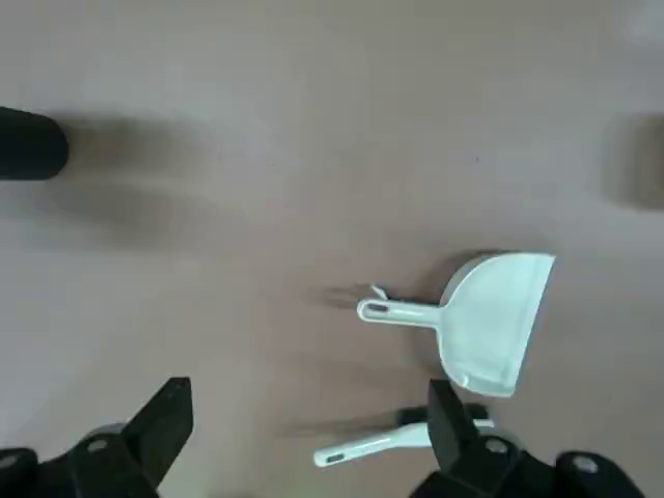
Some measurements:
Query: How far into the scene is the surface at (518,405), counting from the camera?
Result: I'd estimate 0.664m.
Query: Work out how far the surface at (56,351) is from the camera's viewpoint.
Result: Around 0.644m.
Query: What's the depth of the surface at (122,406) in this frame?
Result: Approximately 0.661m.
